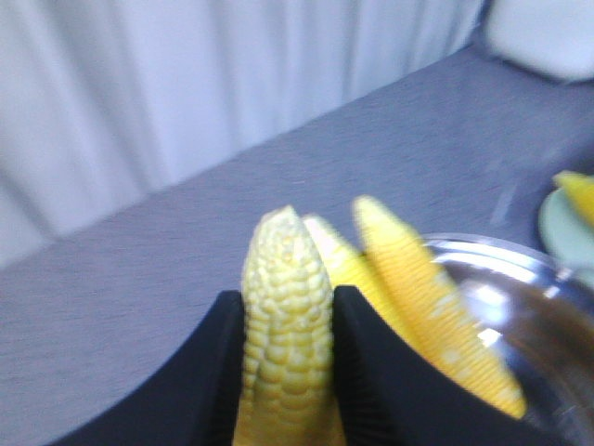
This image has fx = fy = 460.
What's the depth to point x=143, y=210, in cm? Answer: Close to 57.4cm.
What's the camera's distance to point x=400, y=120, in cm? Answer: The camera is 68.2cm from point x=400, y=120.
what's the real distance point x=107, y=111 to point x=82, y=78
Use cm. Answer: Approximately 4.8cm.
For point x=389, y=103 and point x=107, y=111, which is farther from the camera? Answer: Point x=389, y=103 is the more distant one.
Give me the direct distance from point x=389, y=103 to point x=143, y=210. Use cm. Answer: Somewhere around 40.0cm.
